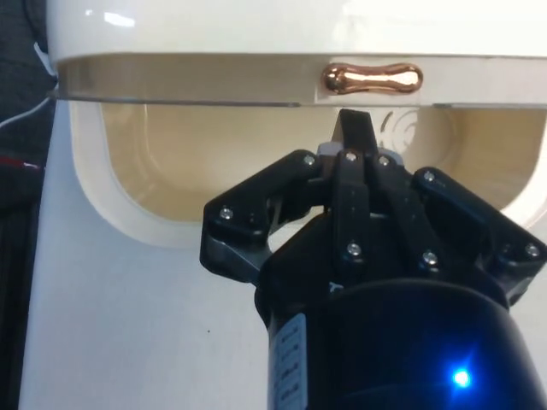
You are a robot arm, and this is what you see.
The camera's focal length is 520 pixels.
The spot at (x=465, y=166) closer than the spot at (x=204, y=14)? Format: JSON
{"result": false}
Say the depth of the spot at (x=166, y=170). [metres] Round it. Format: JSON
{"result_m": 0.51}
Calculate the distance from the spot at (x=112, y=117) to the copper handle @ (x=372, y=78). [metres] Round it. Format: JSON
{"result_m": 0.22}
